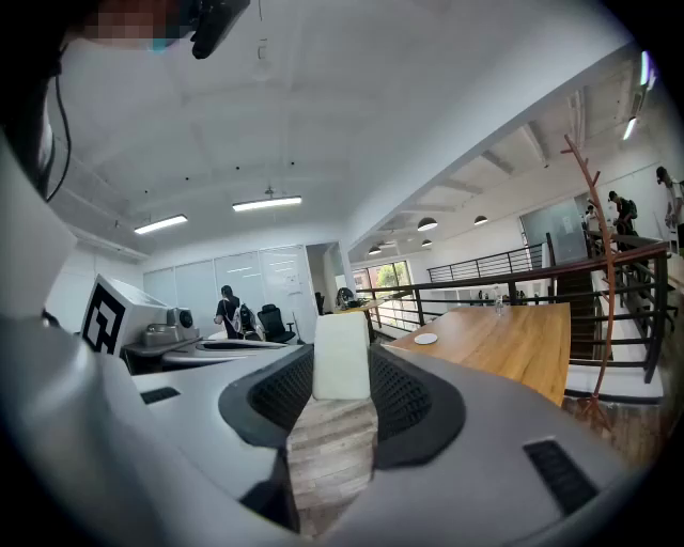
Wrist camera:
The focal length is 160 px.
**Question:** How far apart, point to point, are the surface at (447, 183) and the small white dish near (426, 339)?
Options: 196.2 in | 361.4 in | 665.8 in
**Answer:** 196.2 in

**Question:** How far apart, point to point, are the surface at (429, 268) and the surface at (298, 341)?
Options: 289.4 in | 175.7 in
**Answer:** 289.4 in

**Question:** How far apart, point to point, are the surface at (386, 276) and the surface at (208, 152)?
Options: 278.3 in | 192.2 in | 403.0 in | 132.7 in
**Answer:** 278.3 in

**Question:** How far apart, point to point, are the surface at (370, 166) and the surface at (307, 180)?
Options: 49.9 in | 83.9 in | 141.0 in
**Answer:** 49.9 in

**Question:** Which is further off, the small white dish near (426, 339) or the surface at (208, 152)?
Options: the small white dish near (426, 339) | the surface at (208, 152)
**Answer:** the surface at (208, 152)

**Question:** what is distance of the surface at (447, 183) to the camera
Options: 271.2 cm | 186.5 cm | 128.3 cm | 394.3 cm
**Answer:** 394.3 cm

